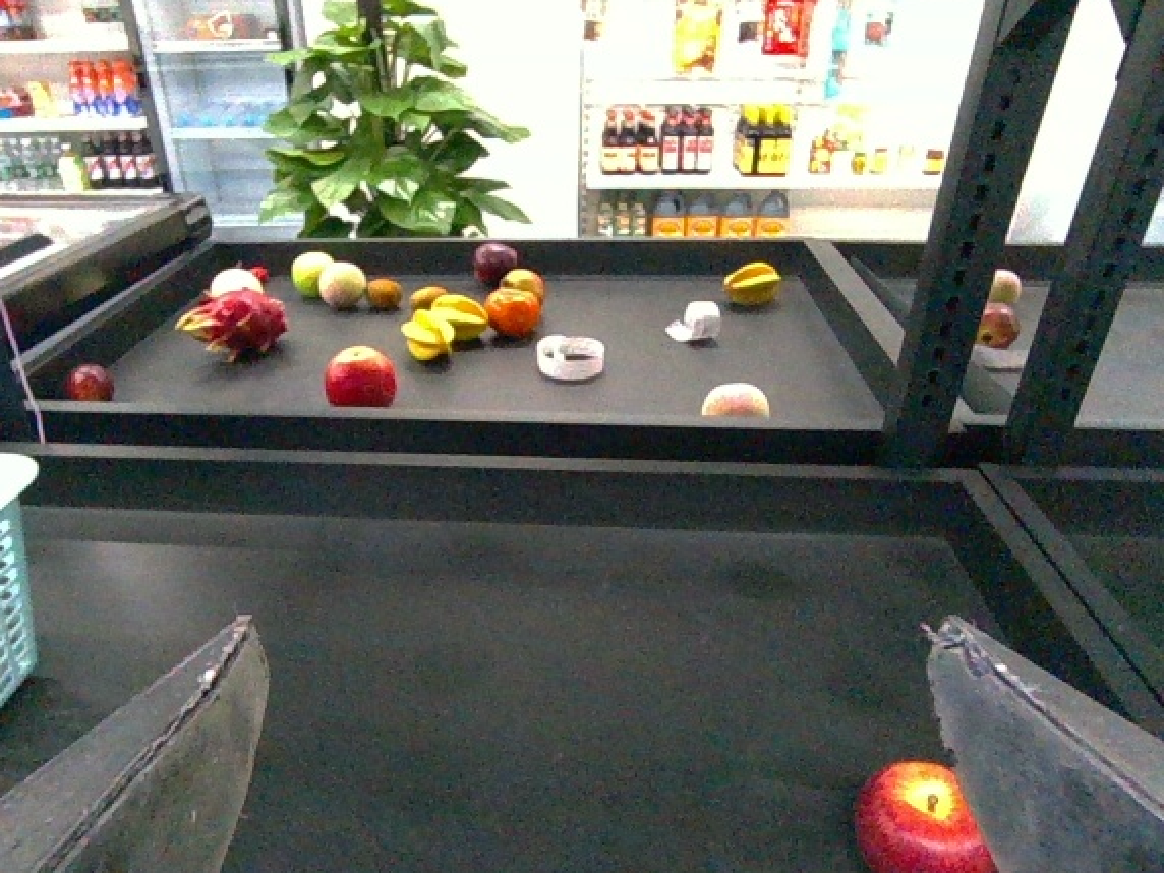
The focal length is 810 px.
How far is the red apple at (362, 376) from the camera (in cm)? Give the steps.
Physical size ≈ 9.1 cm
Endpoints: (324, 376), (395, 376)
Apparent size = 395 - 324 = 71 px
Distance from the camera = focal length · physical size / apparent size = 810 · 9.1 / 71 = 103.8 cm
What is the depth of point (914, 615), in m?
0.718
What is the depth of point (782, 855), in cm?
52.6
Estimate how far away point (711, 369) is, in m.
1.161
